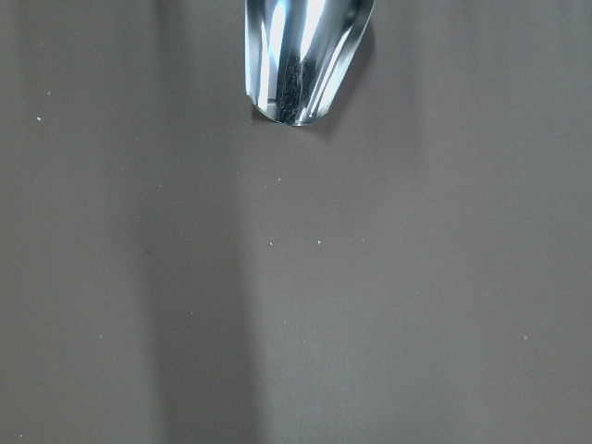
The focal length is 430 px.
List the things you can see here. A curved shiny metal piece, a plain speckled surface
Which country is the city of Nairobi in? Kenya
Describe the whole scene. A shiny, curved metal piece with a rounded end comes in from the top edge, and it may be part of the gripper. Below it is a plain grey-brown surface dotted with small pale specks. Soft, darker bands of shadow run down the surface, mostly left of the middle.
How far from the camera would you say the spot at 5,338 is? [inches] Around 14.8 inches.
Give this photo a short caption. Shiny metal tip over a grey-brown surface
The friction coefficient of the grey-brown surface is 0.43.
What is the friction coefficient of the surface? The surface's friction coefficient is 0.43.
